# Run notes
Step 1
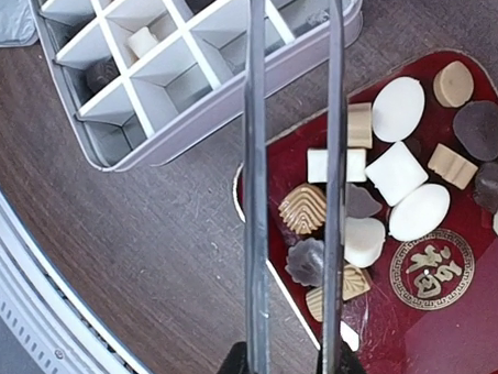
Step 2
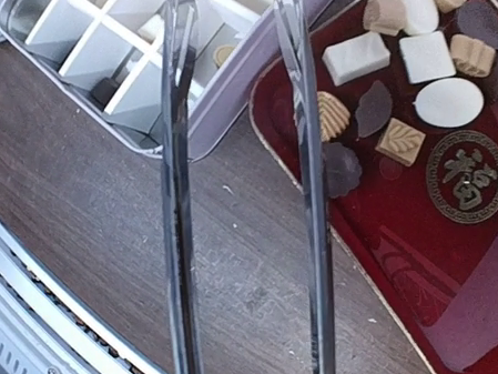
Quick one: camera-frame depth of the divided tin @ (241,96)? 21.1 cm.
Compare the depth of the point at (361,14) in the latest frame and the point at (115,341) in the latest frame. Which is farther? The point at (115,341) in the latest frame.
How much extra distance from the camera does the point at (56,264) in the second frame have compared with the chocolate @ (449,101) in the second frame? 7.7 cm.
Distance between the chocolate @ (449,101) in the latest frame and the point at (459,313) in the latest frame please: 12.7 cm.
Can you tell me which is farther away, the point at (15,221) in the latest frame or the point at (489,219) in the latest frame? The point at (15,221) in the latest frame.
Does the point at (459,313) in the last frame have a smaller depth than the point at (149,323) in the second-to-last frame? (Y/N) Y.
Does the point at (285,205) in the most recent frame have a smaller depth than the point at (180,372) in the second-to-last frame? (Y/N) Y.
